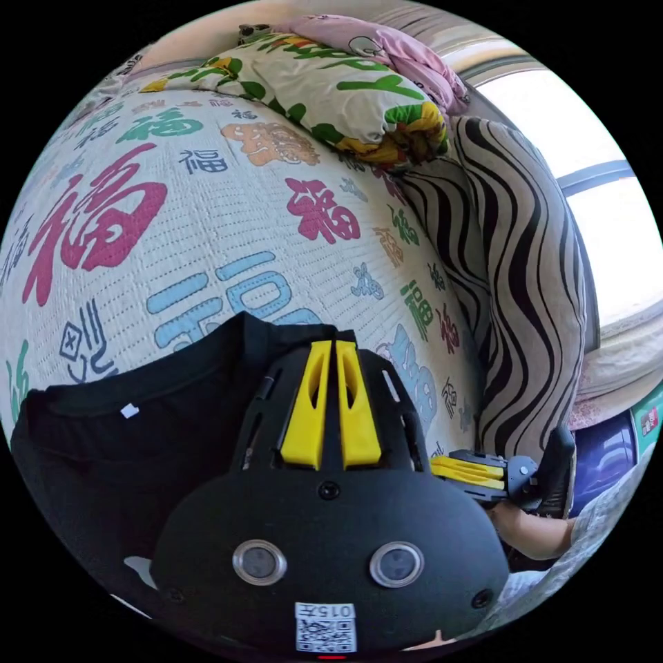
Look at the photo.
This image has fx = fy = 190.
The camera sees the surface at x=402, y=204 at a depth of 16 in.
Between the surface at x=419, y=478 and the surface at x=347, y=324, the lens is nearest to the surface at x=419, y=478.
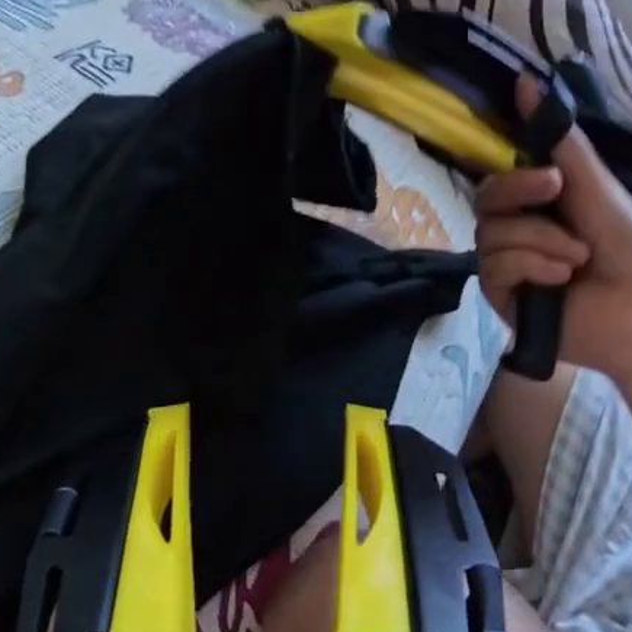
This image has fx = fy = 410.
The camera sees the surface at x=519, y=571 at a depth of 13 in.
Between the surface at x=523, y=241 and the surface at x=350, y=282, the lens is nearest to the surface at x=523, y=241.
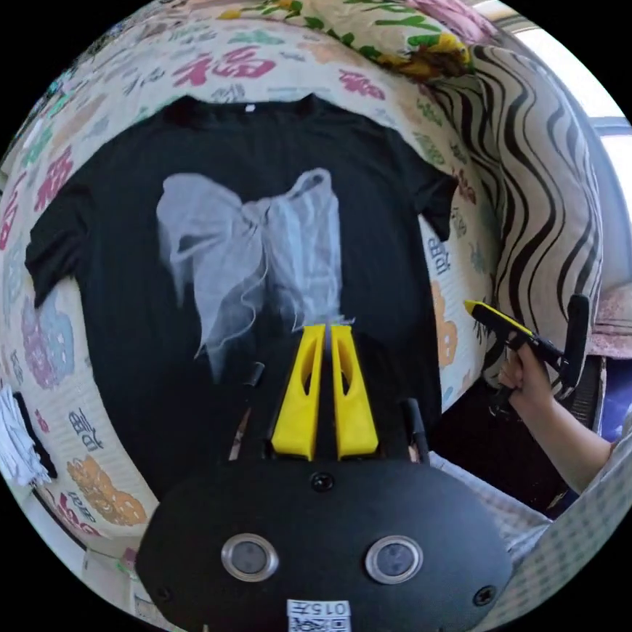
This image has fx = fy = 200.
The camera sees the surface at x=404, y=195 at a depth of 10 in.
Between the surface at x=267, y=159 and the surface at x=468, y=173, the lens is nearest to the surface at x=267, y=159.
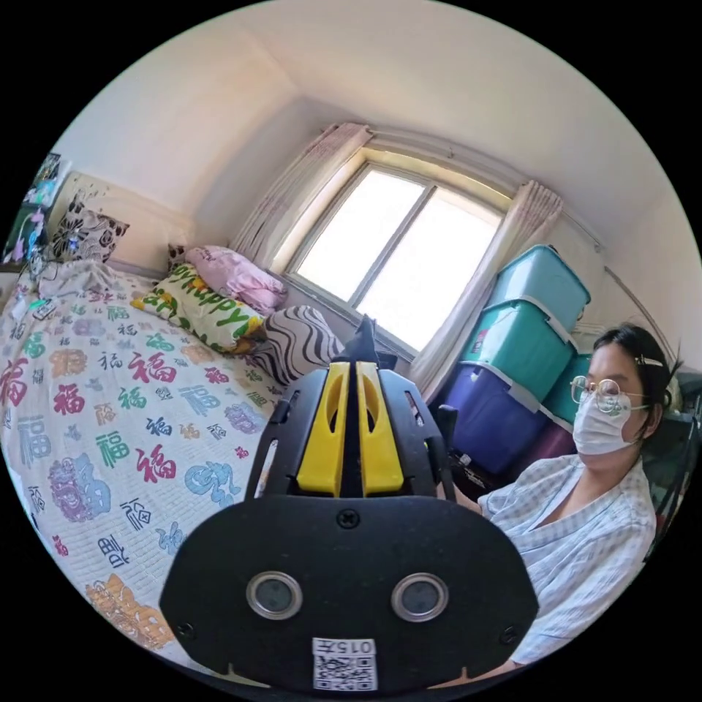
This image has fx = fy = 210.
The camera sees the surface at x=463, y=198 at a depth of 50 in.
Between the surface at x=207, y=411 and the surface at x=454, y=324, the lens is nearest to the surface at x=207, y=411.
